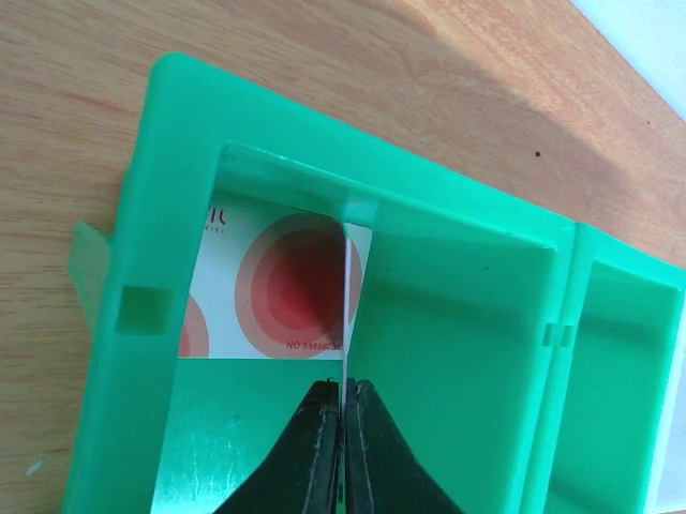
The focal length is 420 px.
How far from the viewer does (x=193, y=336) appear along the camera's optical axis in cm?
13.4

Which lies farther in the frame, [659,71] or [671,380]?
[659,71]

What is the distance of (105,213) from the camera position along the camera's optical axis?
0.121 metres

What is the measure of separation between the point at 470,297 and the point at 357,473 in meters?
0.091

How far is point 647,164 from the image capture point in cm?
35.1

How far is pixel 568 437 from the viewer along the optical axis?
0.221 meters

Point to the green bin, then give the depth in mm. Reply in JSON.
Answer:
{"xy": [161, 213], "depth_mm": 57}

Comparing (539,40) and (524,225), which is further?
(539,40)

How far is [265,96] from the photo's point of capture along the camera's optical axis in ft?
0.207

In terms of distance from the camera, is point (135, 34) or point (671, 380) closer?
point (135, 34)

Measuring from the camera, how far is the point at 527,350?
0.402ft

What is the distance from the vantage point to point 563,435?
0.223 metres

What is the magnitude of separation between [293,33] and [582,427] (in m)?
0.232

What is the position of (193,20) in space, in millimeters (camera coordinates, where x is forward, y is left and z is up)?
(129, 45, 72)

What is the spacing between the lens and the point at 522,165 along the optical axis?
0.242 meters

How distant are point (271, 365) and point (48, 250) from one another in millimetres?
81

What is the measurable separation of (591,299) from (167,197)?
8.95 inches

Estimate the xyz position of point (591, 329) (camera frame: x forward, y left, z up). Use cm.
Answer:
(21.9, -13.3, -4.0)
